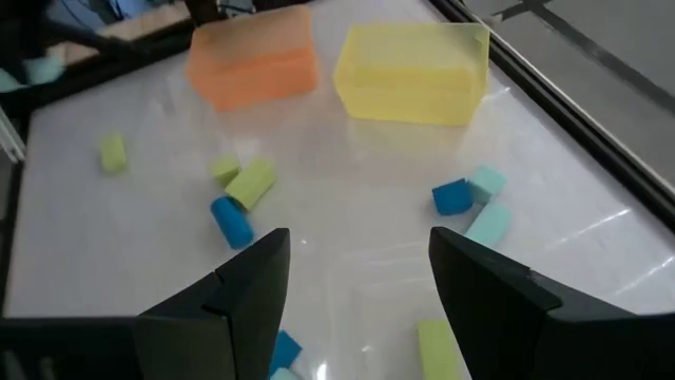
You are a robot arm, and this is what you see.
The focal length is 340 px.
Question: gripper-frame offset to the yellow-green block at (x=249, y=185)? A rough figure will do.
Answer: left 12 cm / down 9 cm / forward 30 cm

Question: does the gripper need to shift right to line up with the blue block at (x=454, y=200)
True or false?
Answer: true

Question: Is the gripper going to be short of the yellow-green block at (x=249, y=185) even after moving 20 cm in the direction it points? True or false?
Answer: true

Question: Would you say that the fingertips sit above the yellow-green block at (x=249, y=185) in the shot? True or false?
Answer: false

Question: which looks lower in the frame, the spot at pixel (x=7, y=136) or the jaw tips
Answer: the jaw tips

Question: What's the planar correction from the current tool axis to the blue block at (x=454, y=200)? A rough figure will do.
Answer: right 12 cm / down 9 cm

